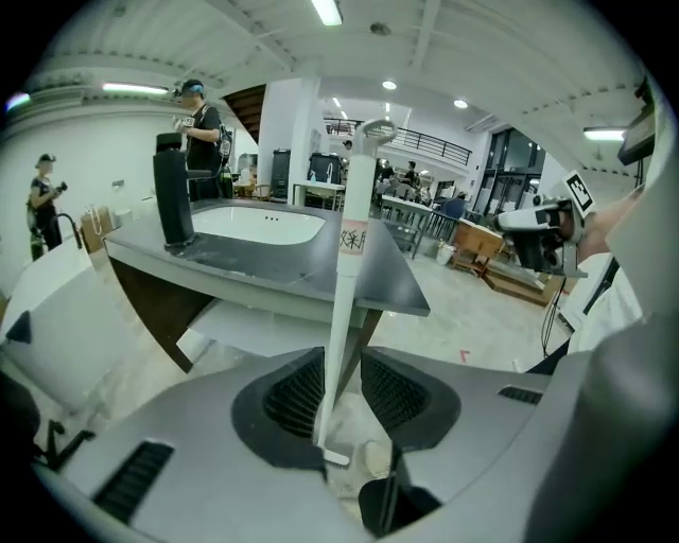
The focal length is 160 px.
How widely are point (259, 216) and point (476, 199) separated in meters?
8.180

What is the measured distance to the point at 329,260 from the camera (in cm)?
24.2

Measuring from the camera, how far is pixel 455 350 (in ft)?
3.233

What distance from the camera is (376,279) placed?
21.9cm

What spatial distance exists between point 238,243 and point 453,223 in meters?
3.467

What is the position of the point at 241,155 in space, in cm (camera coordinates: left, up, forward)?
(245.4, 284.0, 308.7)

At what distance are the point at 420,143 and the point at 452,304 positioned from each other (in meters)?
7.231

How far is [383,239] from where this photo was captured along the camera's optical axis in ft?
1.264

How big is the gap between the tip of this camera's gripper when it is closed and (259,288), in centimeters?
14.5

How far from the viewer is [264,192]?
7.573ft

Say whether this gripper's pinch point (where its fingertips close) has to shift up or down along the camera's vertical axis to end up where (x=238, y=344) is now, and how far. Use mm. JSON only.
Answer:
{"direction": "down", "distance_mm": 275}

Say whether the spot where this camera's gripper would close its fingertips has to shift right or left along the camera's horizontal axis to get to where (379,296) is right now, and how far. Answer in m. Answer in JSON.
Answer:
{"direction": "right", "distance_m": 0.037}

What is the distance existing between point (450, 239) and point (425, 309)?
10.559ft

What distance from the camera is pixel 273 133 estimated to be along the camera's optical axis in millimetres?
2225

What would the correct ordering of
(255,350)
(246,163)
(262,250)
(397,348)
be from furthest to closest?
(246,163), (397,348), (255,350), (262,250)

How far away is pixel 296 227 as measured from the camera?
20.59 inches

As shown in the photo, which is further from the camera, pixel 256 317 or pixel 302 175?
pixel 302 175

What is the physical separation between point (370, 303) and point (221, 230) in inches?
20.60

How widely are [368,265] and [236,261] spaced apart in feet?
0.637

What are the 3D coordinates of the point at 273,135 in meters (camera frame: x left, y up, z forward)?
(1.212, 2.424, 2.248)

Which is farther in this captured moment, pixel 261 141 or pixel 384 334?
pixel 261 141

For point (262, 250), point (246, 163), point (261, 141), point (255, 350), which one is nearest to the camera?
point (262, 250)

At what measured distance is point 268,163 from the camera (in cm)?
253.1

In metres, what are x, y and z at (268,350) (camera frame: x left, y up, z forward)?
(0.310, -0.348, 0.618)

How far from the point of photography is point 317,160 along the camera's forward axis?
237.8 centimetres

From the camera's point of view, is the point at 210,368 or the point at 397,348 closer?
the point at 210,368

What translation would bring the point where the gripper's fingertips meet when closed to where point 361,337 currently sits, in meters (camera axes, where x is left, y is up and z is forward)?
(-0.024, -0.052, 0.128)
